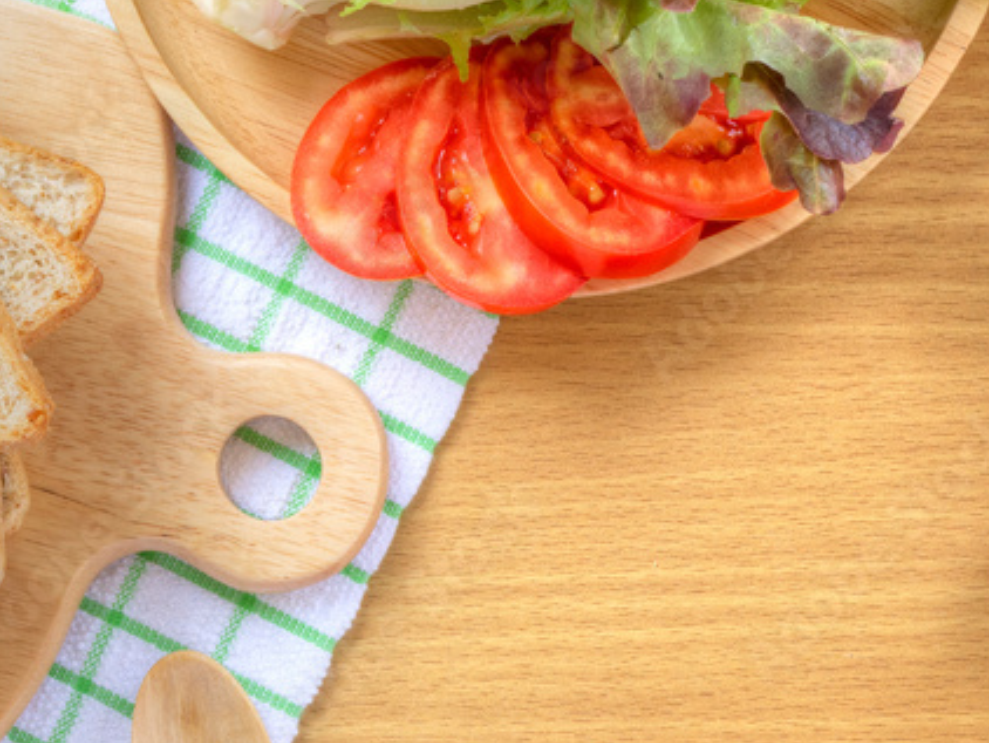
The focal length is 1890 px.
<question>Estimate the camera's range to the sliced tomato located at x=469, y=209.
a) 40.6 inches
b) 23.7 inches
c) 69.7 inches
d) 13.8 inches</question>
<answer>d</answer>
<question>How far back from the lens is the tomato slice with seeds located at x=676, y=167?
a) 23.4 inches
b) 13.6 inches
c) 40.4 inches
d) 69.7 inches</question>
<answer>b</answer>
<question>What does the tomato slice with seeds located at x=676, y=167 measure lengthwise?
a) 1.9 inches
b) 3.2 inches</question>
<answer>a</answer>
